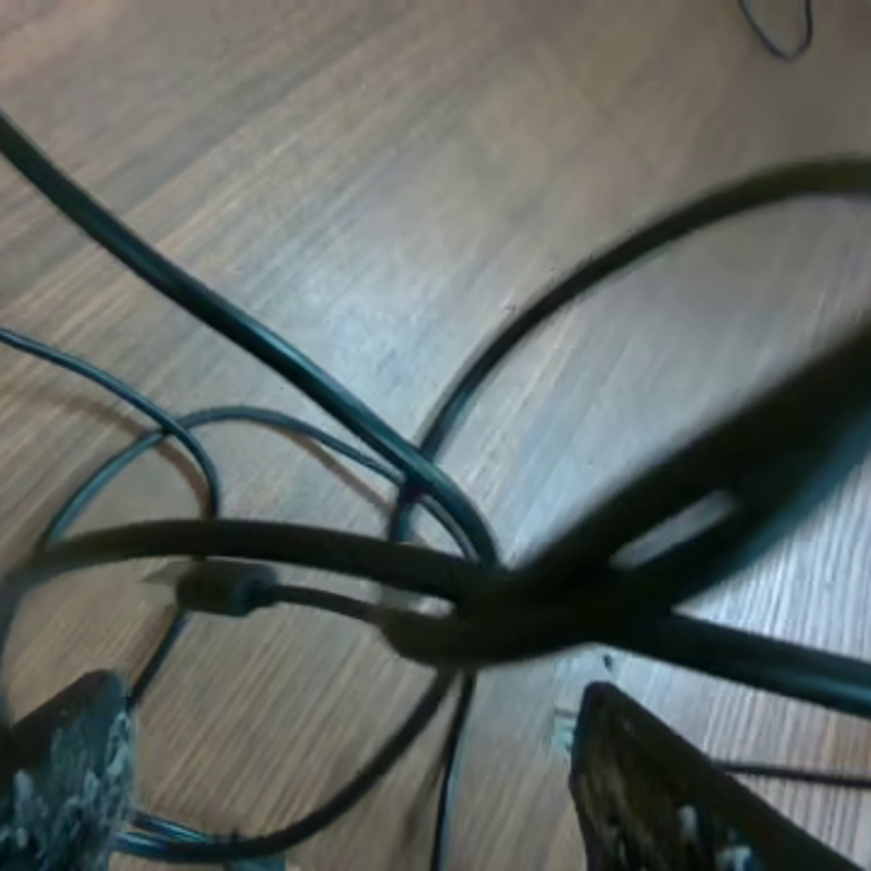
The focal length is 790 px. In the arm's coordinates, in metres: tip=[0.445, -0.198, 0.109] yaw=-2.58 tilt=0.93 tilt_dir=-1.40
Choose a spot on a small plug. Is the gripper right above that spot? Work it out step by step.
Small plug: at (231, 589)
Where the gripper would land: (131, 731)
Error right in the image ≈ 0.023 m
Error up in the image ≈ 0.038 m
Image right, in the arm's axes = (cos(yaw), sin(yaw)) = (cos(-2.58), sin(-2.58)) = (-0.846, -0.533)
Image up, in the arm's axes = (-sin(yaw), cos(yaw)) = (0.533, -0.846)
Move = error right × image right + error up × image up = 0.023 × (-0.846, -0.533) + 0.038 × (0.533, -0.846) = (0.001, -0.044) m
Goal = tip + move = (0.445, -0.198) + (0.001, -0.044) = (0.446, -0.242) m
Length of the move = √(0.001² + (-0.044)²) = 0.044 m
Lined up (within 0.02 m)? 0.044 ≥ 0.02, so no
